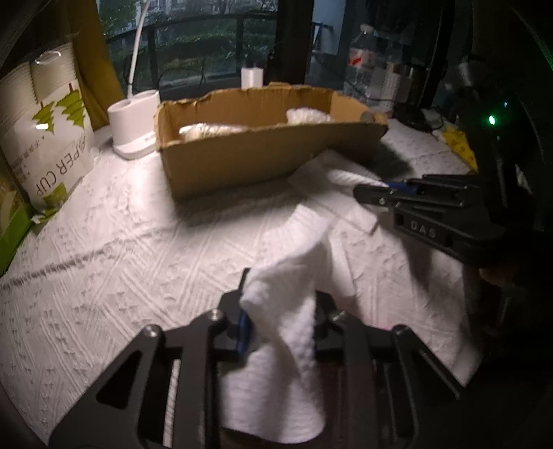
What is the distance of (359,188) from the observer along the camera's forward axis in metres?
0.19

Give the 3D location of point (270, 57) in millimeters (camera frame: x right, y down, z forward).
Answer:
(-9, -330, 329)

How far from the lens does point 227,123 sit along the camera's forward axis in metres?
0.26

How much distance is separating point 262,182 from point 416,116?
0.44 m

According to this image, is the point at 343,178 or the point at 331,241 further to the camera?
the point at 343,178

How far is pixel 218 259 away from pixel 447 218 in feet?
0.53

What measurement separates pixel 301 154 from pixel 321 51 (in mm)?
2309

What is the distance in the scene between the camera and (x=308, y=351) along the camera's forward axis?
0.07 metres

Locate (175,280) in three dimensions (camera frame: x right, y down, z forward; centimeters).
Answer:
(-7.4, 4.3, 14.1)

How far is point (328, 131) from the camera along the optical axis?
190 millimetres

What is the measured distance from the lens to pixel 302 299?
9.1 cm

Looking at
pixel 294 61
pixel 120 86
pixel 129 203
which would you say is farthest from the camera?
pixel 294 61

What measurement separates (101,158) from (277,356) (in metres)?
0.36

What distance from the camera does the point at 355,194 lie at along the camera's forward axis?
201 millimetres

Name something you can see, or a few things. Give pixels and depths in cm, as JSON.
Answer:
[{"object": "bunched white paper tissue", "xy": [294, 363], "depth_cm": 7.2}, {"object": "white embossed cloth", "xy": [121, 276], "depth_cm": 13.5}]

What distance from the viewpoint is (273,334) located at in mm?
78

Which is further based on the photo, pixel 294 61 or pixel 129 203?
pixel 294 61

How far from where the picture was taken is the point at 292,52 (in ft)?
1.39
